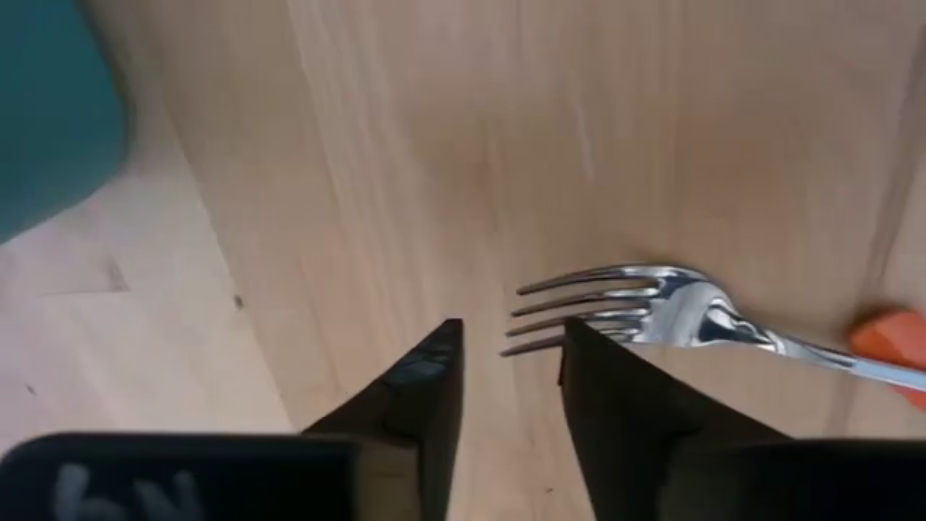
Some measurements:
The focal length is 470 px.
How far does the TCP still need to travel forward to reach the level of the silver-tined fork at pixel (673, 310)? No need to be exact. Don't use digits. Two centimetres.
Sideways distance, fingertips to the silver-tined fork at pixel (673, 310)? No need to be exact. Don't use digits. Five centimetres to the right.
